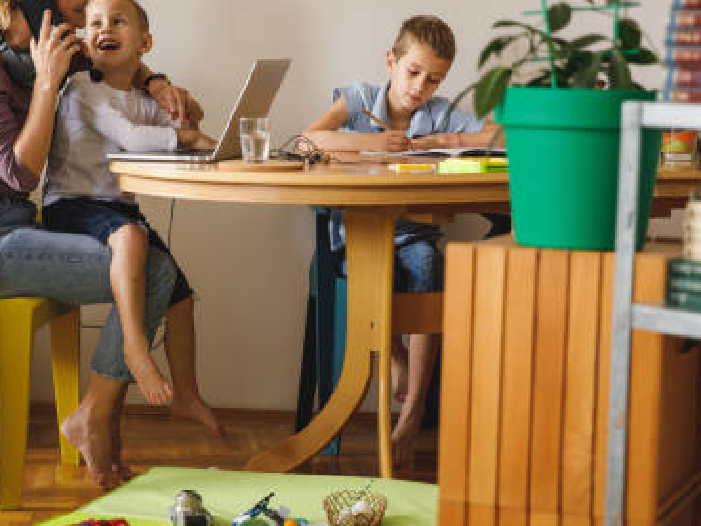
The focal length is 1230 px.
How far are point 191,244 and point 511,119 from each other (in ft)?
7.07

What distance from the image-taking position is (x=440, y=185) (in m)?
2.59

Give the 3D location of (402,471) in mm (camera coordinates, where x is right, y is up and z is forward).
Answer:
(134, -531, 3147)

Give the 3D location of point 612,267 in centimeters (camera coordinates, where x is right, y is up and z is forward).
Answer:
(37, -1, 173)

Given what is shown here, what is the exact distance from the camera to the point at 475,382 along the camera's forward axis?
1823 mm

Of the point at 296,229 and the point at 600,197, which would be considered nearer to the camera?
the point at 600,197

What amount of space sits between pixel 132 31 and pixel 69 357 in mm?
845

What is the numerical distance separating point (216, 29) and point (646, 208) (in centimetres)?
221

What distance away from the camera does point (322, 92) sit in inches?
147

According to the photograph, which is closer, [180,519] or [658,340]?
[658,340]

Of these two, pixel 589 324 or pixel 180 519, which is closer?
pixel 589 324

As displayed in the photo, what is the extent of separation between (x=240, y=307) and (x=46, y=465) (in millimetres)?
885

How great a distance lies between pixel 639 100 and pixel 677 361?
386 millimetres

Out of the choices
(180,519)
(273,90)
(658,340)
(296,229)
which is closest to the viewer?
(658,340)

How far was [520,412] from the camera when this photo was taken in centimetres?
179

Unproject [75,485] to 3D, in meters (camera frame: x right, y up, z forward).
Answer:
(-0.66, -0.53, 2.98)

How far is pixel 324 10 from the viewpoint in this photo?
12.1 feet

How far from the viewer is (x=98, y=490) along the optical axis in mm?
2923

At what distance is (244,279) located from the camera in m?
3.82

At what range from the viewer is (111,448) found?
2.91 meters

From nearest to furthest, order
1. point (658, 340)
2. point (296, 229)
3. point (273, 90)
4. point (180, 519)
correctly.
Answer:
point (658, 340) → point (180, 519) → point (273, 90) → point (296, 229)

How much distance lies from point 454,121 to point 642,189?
1.77 m

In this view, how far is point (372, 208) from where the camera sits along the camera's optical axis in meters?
2.81
